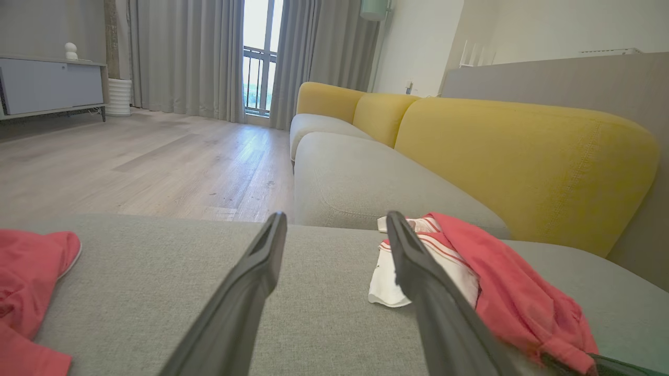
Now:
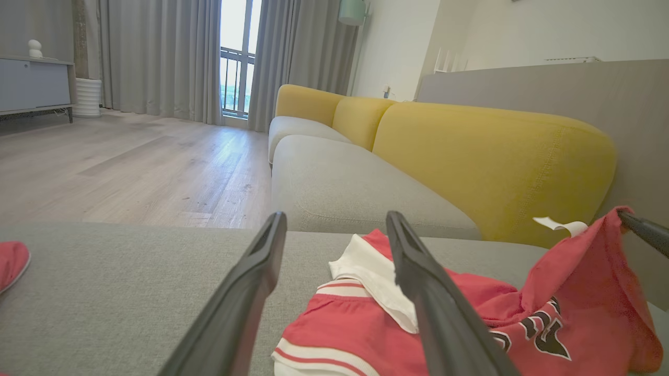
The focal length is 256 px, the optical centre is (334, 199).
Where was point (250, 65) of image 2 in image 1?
[272, 63]
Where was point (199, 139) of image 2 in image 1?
[223, 136]
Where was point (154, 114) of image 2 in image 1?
[181, 113]
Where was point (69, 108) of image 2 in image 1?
[102, 108]
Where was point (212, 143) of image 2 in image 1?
[235, 140]
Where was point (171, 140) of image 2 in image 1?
[197, 137]
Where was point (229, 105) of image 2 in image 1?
[251, 103]
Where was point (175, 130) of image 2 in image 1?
[201, 128]
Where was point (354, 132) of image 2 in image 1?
[375, 129]
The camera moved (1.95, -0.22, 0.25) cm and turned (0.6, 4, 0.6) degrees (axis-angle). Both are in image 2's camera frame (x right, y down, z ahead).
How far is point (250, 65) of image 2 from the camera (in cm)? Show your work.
In image 1: (272, 63)
Lens distortion: small
With the camera's turn undone = (272, 63) rotated by (-0.6, -4, -0.6) degrees = (252, 65)
Parallax in x = 252 - 250 = 2 px, too small to triangulate
Depth by eye ~ 325.3 cm
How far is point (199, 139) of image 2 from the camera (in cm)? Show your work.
In image 1: (223, 136)
Lens distortion: small
With the camera's turn undone = (223, 136) rotated by (-0.6, -4, -0.6) degrees = (201, 138)
Parallax in x = 201 - 199 = 2 px, too small to triangulate
Depth by eye ~ 241.1 cm
